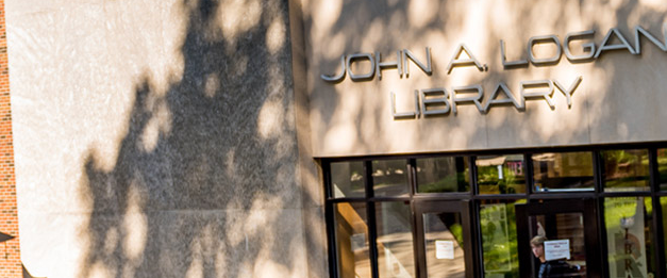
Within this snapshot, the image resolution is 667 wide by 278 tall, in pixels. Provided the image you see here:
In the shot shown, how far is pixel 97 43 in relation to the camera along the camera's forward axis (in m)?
16.4

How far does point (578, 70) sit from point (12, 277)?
1208 cm

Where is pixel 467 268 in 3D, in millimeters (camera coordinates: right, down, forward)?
(1624, 1572, 13595)

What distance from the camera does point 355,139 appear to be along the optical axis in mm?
14236

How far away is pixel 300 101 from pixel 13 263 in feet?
27.3

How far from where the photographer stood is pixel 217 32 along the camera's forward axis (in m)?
15.1

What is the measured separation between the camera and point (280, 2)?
14527 millimetres

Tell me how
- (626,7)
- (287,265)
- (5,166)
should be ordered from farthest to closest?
(5,166), (287,265), (626,7)

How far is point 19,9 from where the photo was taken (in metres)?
17.3

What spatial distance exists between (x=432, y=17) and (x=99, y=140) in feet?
18.6

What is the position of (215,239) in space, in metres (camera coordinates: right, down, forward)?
(-1.61, 1.36, 15.34)

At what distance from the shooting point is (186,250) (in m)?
15.6

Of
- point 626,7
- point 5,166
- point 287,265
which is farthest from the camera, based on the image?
point 5,166

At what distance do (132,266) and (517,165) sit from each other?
6.14 metres

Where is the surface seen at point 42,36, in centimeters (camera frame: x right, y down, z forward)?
(-436, -153, 1701)

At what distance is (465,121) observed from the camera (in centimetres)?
1329

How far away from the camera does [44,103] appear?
17036mm

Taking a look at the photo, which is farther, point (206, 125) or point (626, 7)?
point (206, 125)

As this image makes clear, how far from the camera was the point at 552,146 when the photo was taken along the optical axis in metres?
12.7

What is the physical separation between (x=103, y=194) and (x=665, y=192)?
827 centimetres

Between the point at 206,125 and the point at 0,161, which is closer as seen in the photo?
the point at 206,125

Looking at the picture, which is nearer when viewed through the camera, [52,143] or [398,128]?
[398,128]

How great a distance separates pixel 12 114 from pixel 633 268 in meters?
10.1
